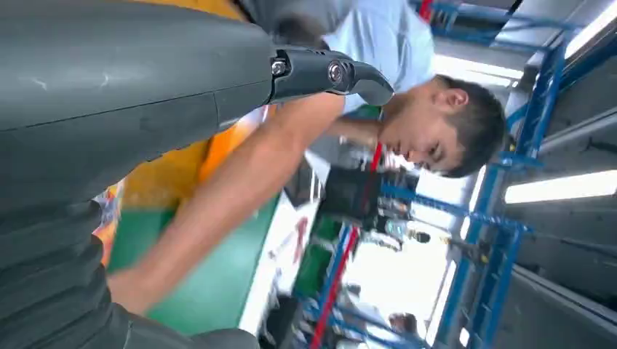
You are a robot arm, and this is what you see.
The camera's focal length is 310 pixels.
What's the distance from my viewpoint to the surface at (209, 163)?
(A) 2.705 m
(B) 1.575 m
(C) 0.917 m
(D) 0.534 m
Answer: (D) 0.534 m
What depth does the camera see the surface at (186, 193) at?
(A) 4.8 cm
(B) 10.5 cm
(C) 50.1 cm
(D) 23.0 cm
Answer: (C) 50.1 cm
